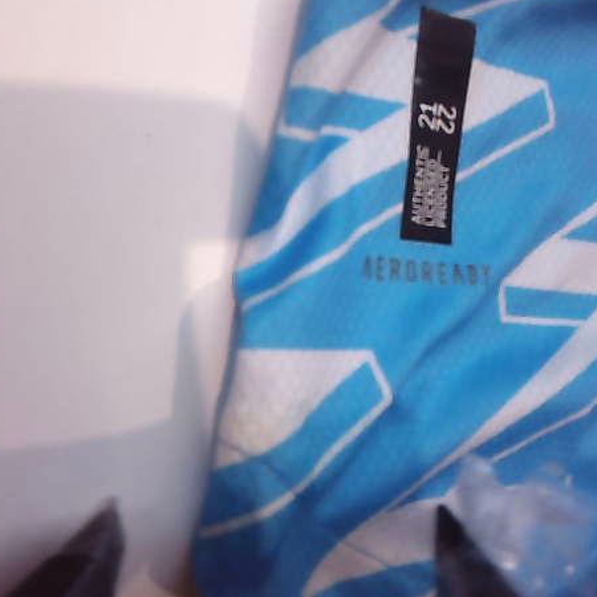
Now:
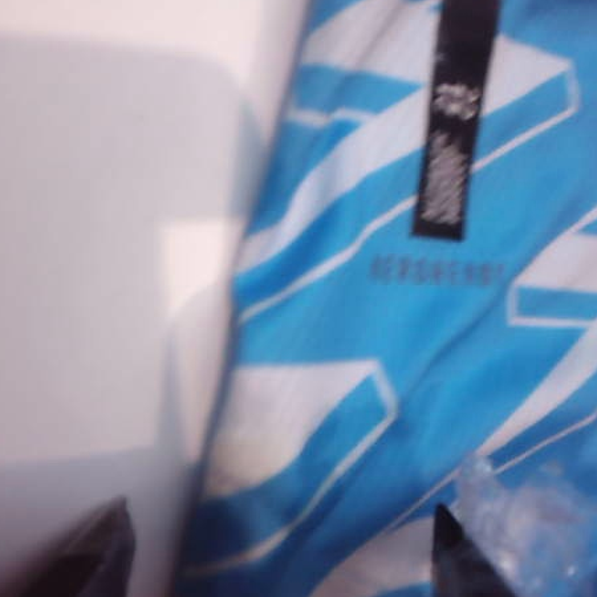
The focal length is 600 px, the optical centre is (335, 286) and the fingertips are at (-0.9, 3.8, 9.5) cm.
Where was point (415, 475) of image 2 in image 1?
[414, 457]
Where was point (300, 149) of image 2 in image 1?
[292, 160]
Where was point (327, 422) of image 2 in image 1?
[326, 402]
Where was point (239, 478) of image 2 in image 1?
[246, 447]
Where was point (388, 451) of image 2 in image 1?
[386, 432]
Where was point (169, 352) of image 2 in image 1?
[182, 332]
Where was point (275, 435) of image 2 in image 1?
[277, 411]
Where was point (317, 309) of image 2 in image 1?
[313, 301]
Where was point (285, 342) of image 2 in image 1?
[284, 329]
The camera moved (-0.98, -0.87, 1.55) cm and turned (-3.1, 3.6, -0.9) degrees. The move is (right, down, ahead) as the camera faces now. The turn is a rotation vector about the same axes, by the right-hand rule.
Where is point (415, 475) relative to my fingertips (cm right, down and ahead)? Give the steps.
In image 1: (414, 457)
Lens distortion: small
Corrected for the turn = (414, 457) rotated by (3.1, -3.6, 0.9) degrees = (373, 422)
Parallax in y = 422 - 475 = -53 px
Pixels from centre = 422 - 286 = 136 px
Depth = (focal length * move down - pixels from centre * move ahead) / parallax = (600 * (-0.87) - 136 * 1.55) / (-53) = (-522 - 210.8) / (-53) = -732.8 / (-53) = 13.8 cm
Right of the camera = (x - centre x) * depth / focal length = (415 - 335) * 13.8 / 600 = 1.8 cm
Down from the camera = (y - centre y) * depth / focal length = (475 - 286) * 13.8 / 600 = 4.3 cm
Offset = (right, down, depth) - fingertips = (1.8, 4.3, 13.8) - (-0.9, 3.8, 9.5) = (2.7, 0.5, 4.3) cm
Between the fingers? no
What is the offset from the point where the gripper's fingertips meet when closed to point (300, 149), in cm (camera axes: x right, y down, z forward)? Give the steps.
In image 1: (292, 160)
Lens distortion: small
Corrected for the turn = (292, 160) rotated by (3.1, -3.6, 0.9) degrees = (255, 124)
Parallax in x = 255 - 300 = -45 px
Pixels from centre = 255 - 335 = -80 px
Depth = (focal length * move right - pixels from centre * move ahead) / parallax = (600 * (-0.98) - (-80) * 1.55) / (-45) = (-588 - (-124)) / (-45) = -464 / (-45) = 10.3 cm
Right of the camera = (x - centre x) * depth / focal length = (300 - 335) * 10.3 / 600 = -0.6 cm
Down from the camera = (y - centre y) * depth / focal length = (149 - 286) * 10.3 / 600 = -2.4 cm
Offset = (right, down, depth) - fingertips = (-0.6, -2.4, 10.3) - (-0.9, 3.8, 9.5) = (0.3, -6.2, 0.8) cm
Between the fingers? no
